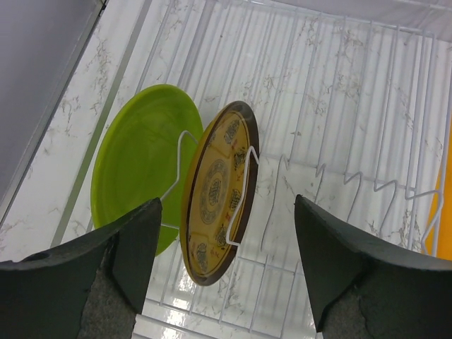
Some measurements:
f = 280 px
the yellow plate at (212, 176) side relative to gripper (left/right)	Left.
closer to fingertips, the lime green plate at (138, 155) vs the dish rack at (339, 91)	The lime green plate.
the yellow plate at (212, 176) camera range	223 millimeters.
